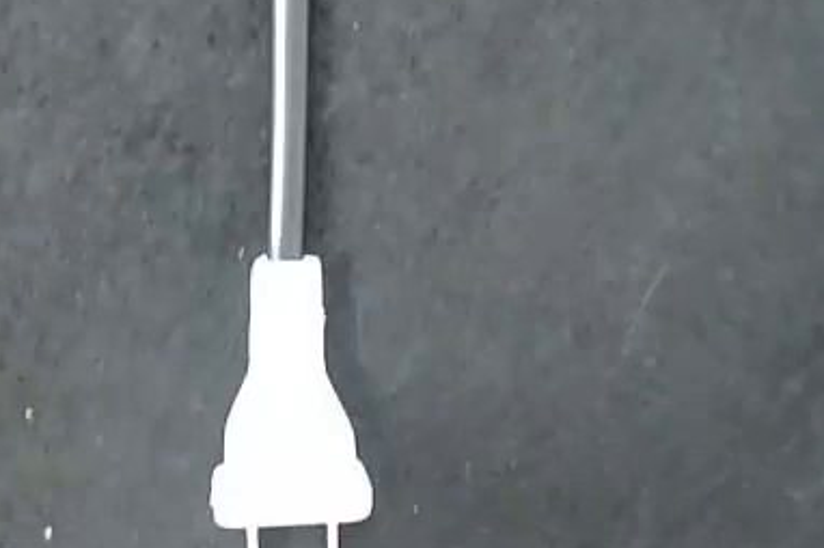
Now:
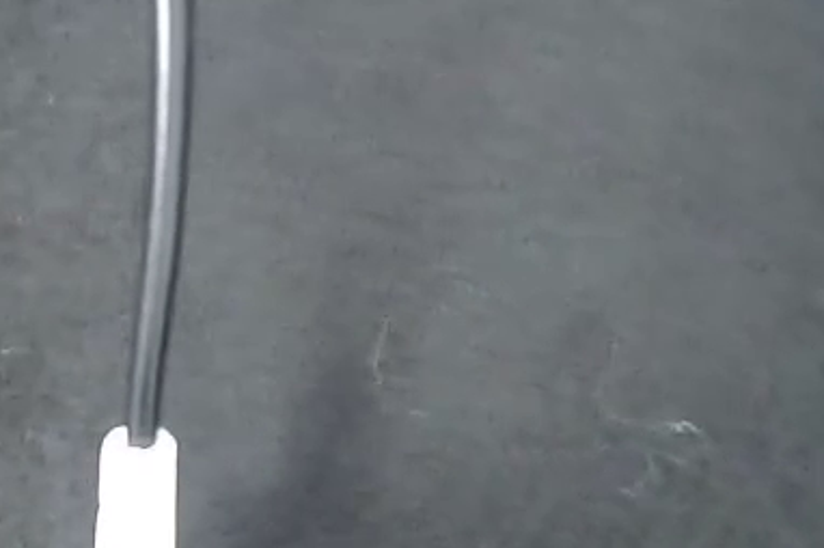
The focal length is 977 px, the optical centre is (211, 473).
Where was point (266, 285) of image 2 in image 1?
[569, 177]
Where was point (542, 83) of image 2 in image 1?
out of view
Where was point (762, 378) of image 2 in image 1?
out of view
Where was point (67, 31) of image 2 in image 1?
out of view
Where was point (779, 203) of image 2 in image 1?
out of view
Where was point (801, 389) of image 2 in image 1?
out of view
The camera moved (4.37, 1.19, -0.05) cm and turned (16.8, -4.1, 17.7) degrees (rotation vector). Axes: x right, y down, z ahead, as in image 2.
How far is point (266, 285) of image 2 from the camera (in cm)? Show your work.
In image 1: (569, 177)
Lens distortion: small
Without the rotation = (569, 177) rotated by (-16.8, 4.1, -17.7) degrees = (564, 363)
Disparity in x = 564 - 266 = 298 px
Pixels from centre = 564 - 211 = 353 px
Depth = (focal length × move right - pixels from centre × move ahead) / disparity = (977 × 4.37 - 353 × (-0.05)) / 298 = (4269.49 - (-17.65)) / 298 = 4287.14 / 298 = 14.4 cm
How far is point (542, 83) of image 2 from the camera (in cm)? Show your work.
In image 1: out of view, so can't triangulate
Depth ≈ 14.0 cm
